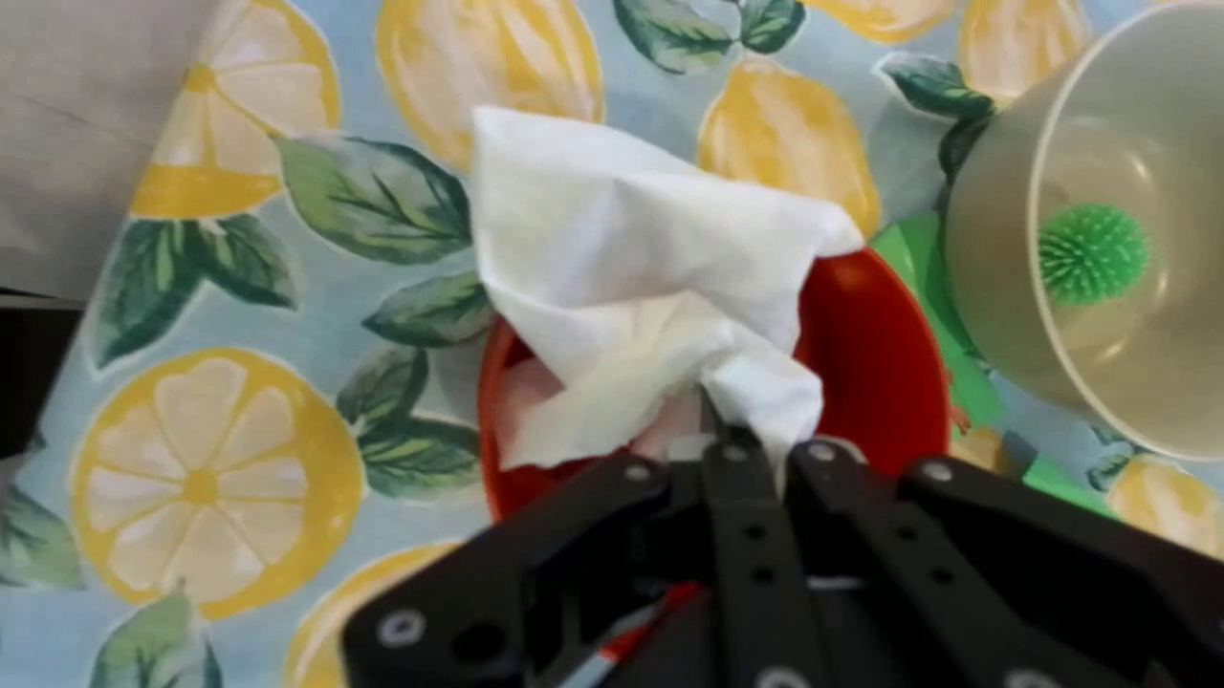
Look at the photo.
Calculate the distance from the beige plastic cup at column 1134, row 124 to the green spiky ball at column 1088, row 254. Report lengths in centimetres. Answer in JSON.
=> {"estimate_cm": 6.2}
